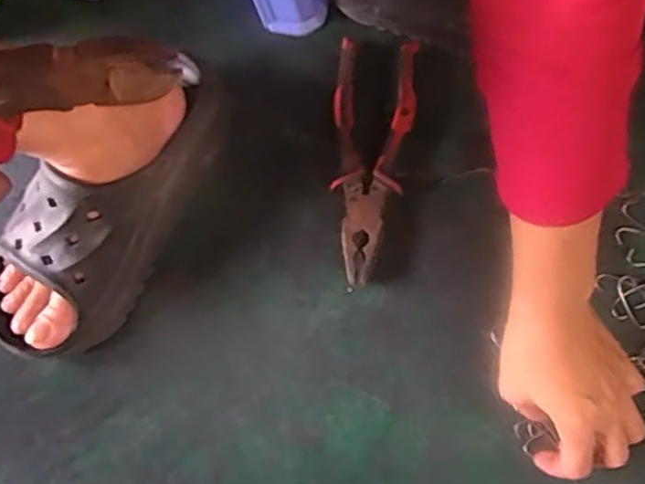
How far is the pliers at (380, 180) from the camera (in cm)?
52.8
